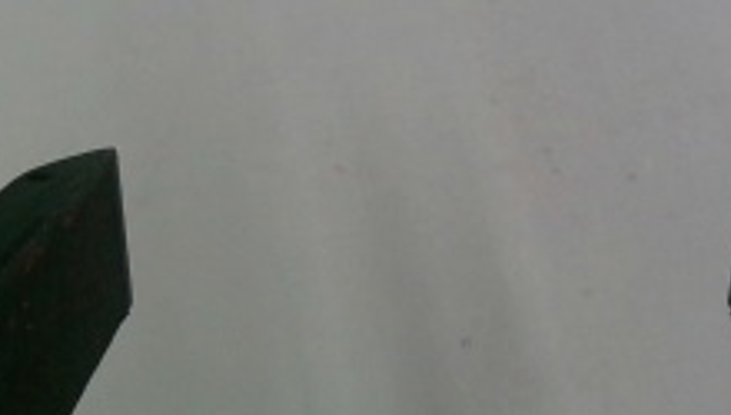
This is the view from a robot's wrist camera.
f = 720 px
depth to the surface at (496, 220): 0.201 m
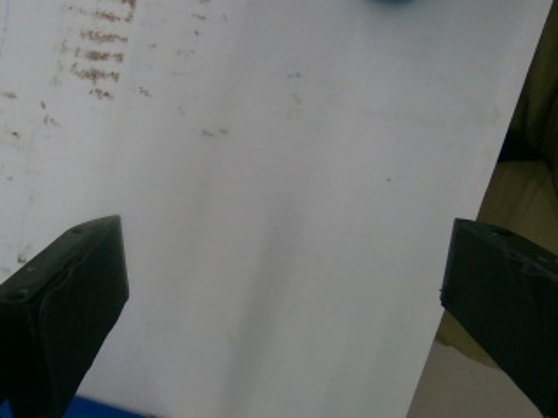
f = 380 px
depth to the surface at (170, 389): 0.233 m
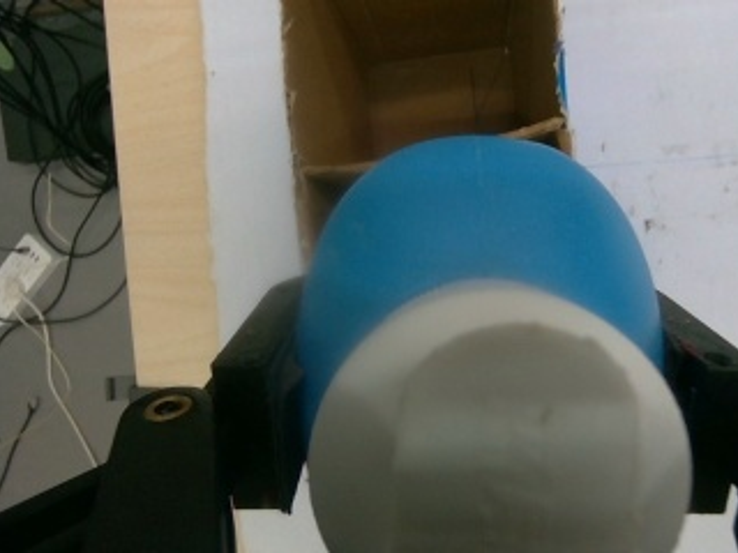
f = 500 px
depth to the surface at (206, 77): 0.379 m
